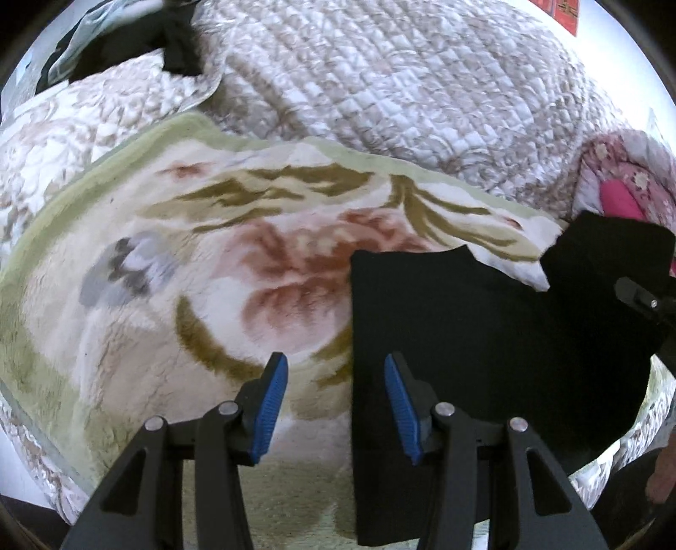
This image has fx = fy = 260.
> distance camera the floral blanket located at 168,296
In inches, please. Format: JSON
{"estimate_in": 5.7}
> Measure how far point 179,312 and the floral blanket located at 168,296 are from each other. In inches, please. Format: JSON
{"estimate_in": 0.5}
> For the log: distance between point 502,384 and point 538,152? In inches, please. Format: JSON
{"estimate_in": 21.8}
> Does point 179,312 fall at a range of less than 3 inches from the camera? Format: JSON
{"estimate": false}
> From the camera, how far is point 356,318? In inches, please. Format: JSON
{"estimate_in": 6.7}
